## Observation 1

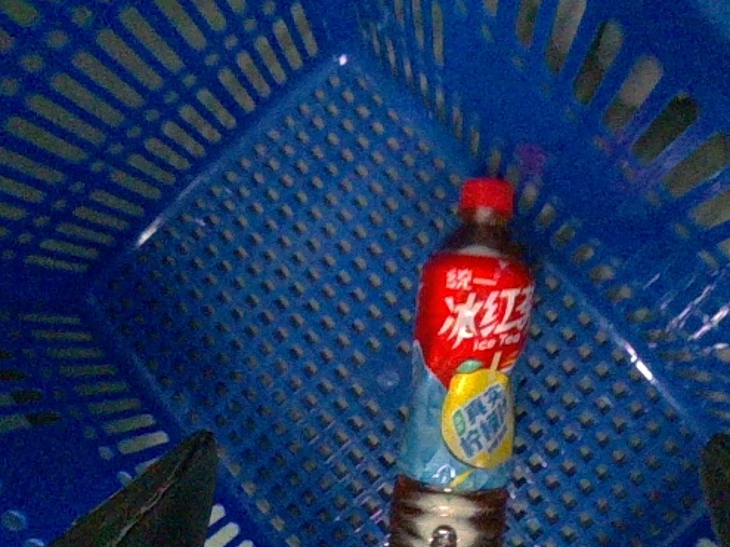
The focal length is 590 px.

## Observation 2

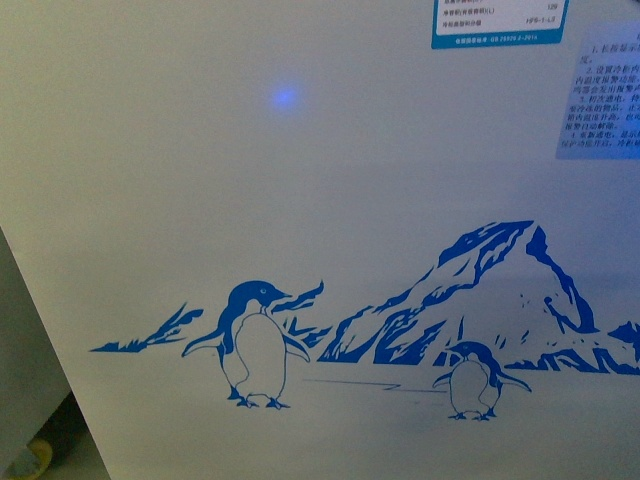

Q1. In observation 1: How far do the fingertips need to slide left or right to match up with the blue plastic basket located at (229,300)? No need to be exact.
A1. 5 inches to the left

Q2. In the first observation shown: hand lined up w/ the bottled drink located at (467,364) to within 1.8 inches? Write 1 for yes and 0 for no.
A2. 0

